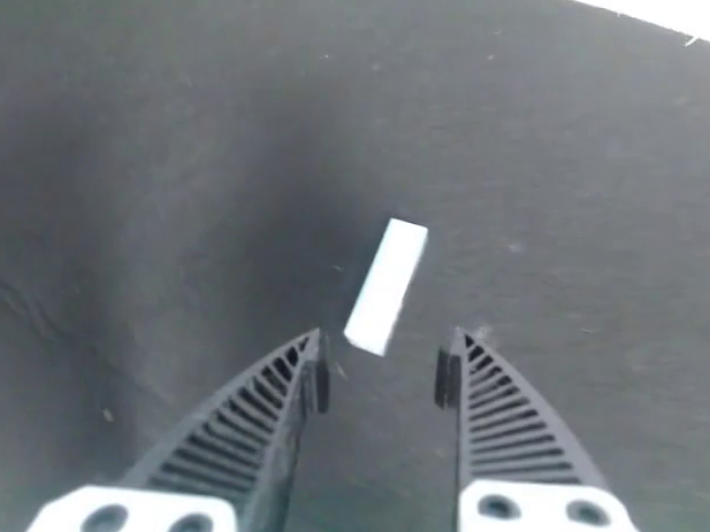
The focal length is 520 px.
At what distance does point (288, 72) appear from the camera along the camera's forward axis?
33.6 cm

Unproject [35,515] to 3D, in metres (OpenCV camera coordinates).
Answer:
(-0.158, 0.123, 0.257)

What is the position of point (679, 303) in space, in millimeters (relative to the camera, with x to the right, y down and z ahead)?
(149, 17, 241)

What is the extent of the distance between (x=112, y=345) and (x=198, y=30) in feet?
0.740

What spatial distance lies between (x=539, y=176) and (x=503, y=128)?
0.119 feet

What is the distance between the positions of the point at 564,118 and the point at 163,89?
25.5 centimetres

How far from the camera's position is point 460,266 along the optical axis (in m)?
0.266

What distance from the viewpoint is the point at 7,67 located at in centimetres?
38.9

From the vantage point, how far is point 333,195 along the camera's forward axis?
295 millimetres

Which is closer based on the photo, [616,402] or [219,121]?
[616,402]

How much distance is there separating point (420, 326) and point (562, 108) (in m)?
0.147

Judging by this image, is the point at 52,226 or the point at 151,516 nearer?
the point at 151,516

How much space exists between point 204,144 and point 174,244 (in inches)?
2.72

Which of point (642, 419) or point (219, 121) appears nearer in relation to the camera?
point (642, 419)

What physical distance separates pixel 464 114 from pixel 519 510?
25.9 cm

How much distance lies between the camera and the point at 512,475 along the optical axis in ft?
0.282

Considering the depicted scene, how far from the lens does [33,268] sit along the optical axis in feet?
1.031

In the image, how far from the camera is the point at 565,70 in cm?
29.9

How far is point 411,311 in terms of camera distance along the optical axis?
0.859 ft

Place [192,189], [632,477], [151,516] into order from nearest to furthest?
1. [151,516]
2. [632,477]
3. [192,189]

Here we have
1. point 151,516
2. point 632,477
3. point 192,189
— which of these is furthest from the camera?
point 192,189

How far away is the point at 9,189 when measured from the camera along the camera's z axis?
1.123ft

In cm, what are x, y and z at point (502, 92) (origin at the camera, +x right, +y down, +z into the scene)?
(8.5, -10.0, 30.1)
